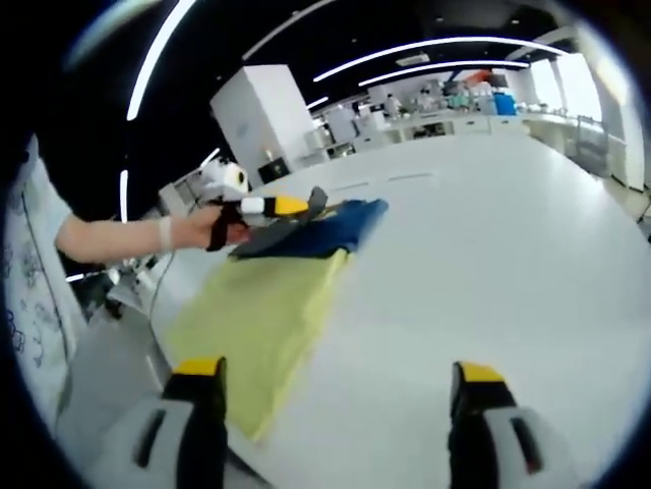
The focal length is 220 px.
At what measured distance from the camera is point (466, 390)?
0.219 feet

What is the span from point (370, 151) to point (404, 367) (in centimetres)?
104.2

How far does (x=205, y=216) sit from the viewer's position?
29.5 cm

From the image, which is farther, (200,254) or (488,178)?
(200,254)

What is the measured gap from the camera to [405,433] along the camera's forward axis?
102 mm

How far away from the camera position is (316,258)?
0.315 metres

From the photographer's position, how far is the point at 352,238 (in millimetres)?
307

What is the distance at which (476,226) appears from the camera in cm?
23.4

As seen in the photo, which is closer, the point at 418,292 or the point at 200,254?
the point at 418,292

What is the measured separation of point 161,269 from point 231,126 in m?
2.752

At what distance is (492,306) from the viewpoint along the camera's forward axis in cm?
14.6

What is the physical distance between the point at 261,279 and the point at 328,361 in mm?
201

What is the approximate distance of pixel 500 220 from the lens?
222 millimetres

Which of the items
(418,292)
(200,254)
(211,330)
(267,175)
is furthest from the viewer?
(267,175)

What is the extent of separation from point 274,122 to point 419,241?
3020 millimetres

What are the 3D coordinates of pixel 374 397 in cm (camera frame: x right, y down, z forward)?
(2.8, 9.9, 13.3)

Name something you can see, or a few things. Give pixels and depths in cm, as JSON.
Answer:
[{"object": "garment", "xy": [259, 316], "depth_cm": 25.8}]

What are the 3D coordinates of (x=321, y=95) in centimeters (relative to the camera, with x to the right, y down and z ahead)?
(-47.0, -547.1, 538.6)
